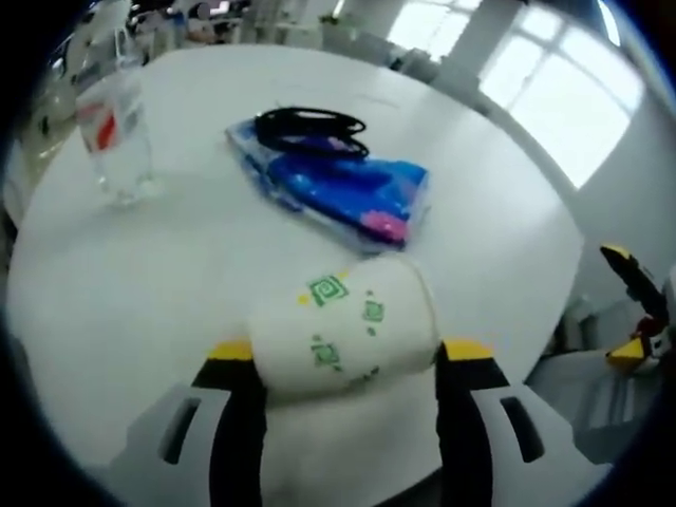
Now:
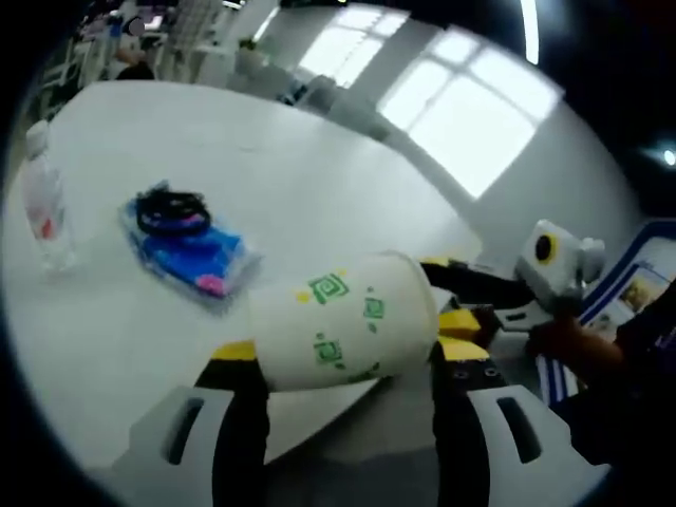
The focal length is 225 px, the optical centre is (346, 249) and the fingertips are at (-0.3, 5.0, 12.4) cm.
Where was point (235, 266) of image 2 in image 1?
[419, 206]
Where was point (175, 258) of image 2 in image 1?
[322, 187]
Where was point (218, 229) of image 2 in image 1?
[381, 159]
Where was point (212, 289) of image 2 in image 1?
[389, 232]
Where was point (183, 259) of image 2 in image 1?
[332, 190]
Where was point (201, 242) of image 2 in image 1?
[359, 170]
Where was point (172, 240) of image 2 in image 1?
[318, 163]
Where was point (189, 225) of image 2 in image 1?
[341, 148]
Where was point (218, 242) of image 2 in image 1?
[385, 173]
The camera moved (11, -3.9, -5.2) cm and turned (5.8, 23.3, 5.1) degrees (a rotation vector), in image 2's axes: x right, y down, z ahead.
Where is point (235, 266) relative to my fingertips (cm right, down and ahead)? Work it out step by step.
In image 1: (419, 206)
Lens distortion: too large to triangulate
Depth ≈ 23.9 cm
Right of the camera ≈ -13.0 cm
Down from the camera ≈ 2.1 cm
From the fingertips = (right, down, depth) - fingertips = (-13.0, 2.1, 23.9) - (-0.3, 5.0, 12.4) = (-12.7, -2.9, 11.5) cm
Is that point where the fingertips would close? no
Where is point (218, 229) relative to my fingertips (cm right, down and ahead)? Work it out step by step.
In image 1: (381, 159)
Lens distortion: too large to triangulate
Depth ≈ 27.0 cm
Right of the camera ≈ -17.5 cm
Down from the camera ≈ -2.6 cm
From the fingertips = (right, down, depth) - fingertips = (-17.5, -2.6, 27.0) - (-0.3, 5.0, 12.4) = (-17.2, -7.6, 14.6) cm
Is that point where the fingertips would close? no
